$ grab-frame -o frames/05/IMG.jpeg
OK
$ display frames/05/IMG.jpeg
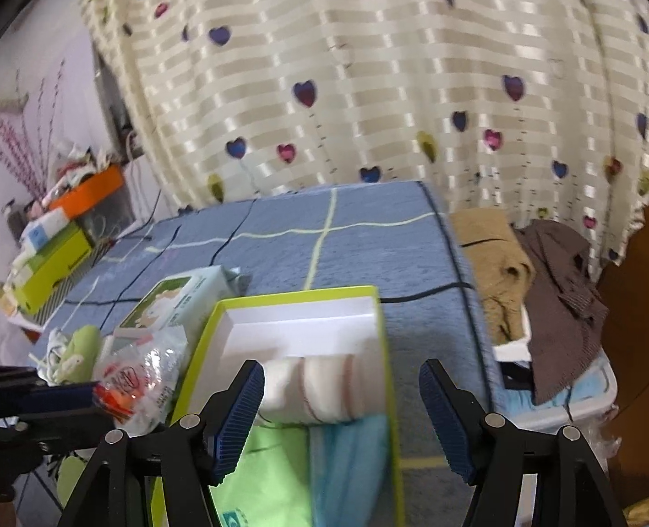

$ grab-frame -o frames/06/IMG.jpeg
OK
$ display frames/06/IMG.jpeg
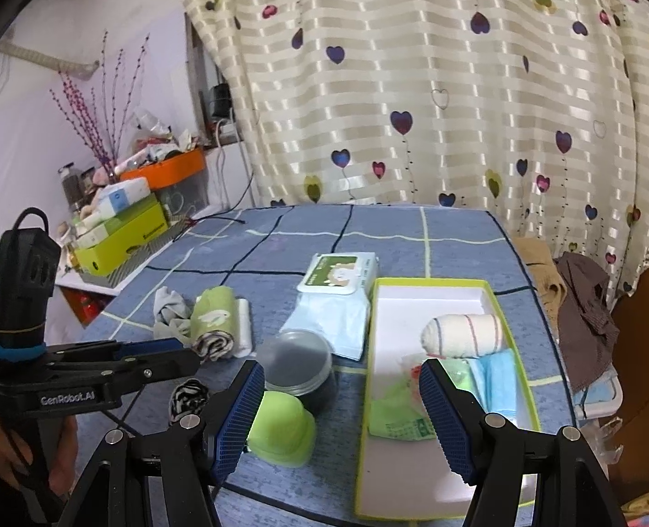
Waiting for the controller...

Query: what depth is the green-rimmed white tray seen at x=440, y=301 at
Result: 0.354 metres
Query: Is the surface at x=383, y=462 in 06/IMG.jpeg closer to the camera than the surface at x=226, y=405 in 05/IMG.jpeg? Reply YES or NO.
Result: NO
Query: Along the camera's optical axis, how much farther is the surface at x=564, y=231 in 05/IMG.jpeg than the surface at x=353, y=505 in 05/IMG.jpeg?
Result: 0.439 metres
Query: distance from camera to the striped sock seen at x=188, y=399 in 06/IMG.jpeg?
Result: 0.249 metres
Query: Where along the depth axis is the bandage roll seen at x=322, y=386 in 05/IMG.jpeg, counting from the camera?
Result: 0.153 metres
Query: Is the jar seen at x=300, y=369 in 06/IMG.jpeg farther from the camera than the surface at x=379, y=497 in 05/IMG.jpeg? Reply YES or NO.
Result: YES
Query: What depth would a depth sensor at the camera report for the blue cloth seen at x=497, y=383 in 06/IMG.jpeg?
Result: 0.204 metres
